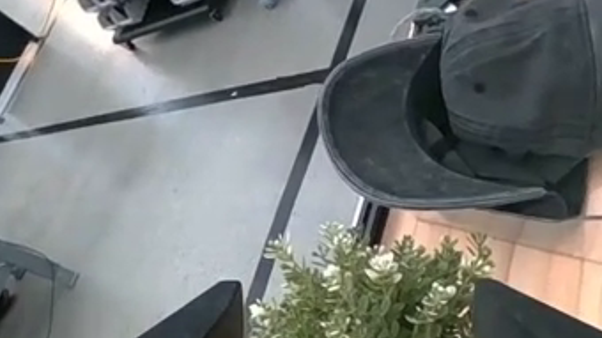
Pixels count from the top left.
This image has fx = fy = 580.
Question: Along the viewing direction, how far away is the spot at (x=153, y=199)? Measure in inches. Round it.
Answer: 103in

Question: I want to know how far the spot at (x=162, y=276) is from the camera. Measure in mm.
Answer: 2280mm

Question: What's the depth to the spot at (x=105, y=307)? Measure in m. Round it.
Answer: 2.42m

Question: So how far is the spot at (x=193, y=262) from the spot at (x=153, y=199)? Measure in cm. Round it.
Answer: 54cm

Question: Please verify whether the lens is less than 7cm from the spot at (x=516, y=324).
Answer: No

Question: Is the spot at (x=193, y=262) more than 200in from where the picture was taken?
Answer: No

